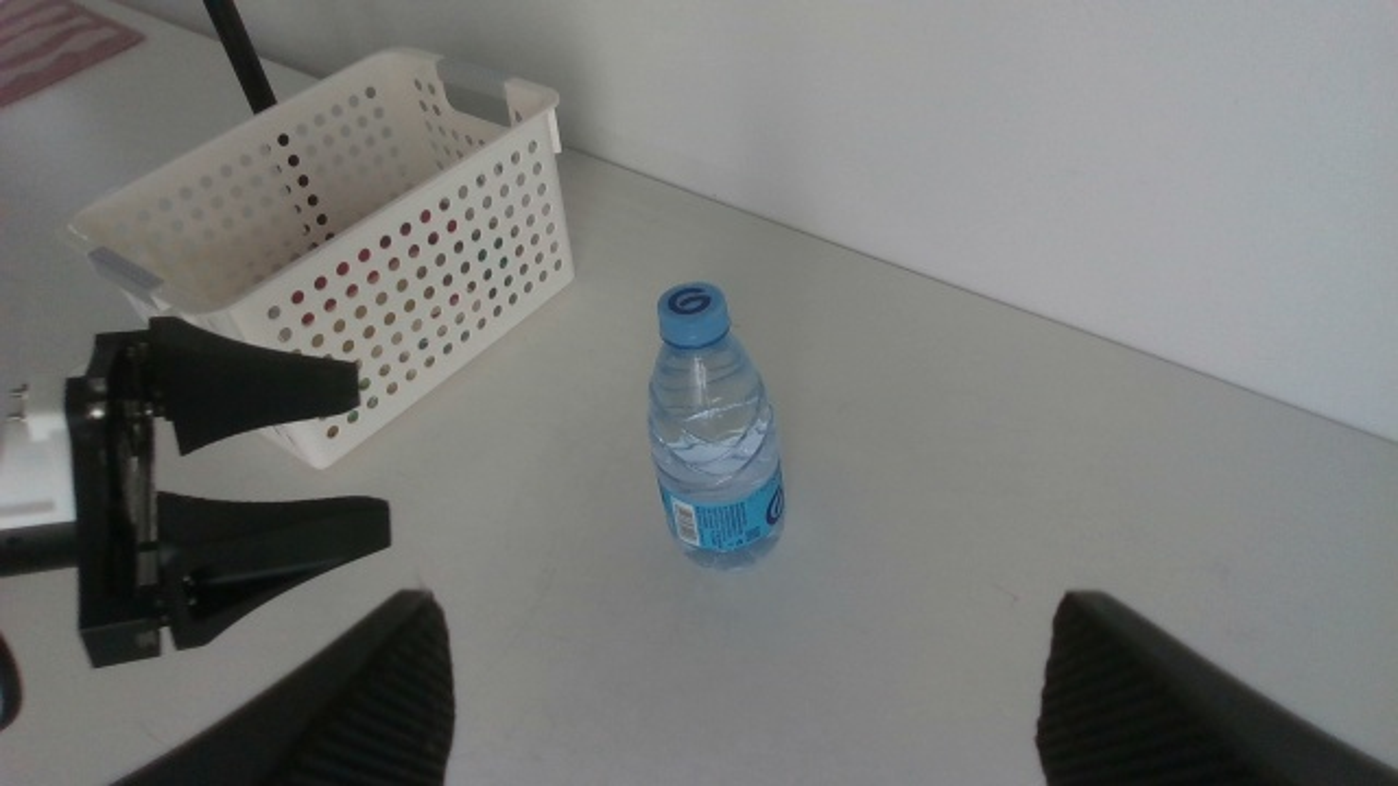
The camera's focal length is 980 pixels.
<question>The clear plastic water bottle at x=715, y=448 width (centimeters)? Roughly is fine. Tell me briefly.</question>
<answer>Probably around 6 cm.</answer>
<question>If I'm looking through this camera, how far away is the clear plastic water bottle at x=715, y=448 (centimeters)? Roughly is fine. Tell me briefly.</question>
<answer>Estimated at 46 cm.</answer>
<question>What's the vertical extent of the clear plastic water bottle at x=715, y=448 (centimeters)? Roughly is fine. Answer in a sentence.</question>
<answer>Its top is 16 cm up.</answer>
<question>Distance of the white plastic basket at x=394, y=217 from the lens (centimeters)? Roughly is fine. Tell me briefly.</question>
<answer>Around 57 cm.</answer>
